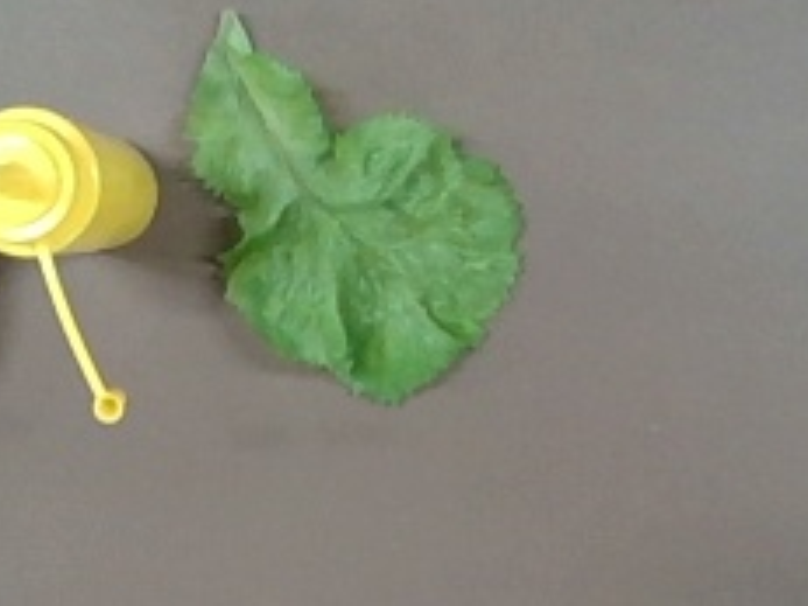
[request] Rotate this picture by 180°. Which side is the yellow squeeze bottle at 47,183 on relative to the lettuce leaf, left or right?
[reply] right
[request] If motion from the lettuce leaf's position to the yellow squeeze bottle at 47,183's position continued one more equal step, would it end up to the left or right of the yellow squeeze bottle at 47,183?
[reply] left
